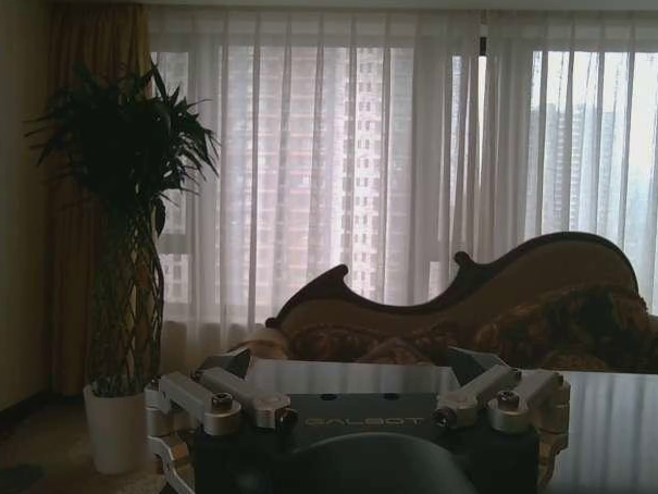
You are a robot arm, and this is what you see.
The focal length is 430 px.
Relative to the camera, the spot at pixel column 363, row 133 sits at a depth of 2.52 metres.
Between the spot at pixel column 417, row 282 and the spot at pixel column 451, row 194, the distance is 0.56 metres.
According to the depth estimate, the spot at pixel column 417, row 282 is 2.52 metres from the camera.
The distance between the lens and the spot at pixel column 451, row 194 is 2.53 metres.
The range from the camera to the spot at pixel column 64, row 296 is 2.37 metres.
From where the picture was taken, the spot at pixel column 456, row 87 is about 2.51 metres away.
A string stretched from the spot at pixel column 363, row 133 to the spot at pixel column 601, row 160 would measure 1.40 metres.
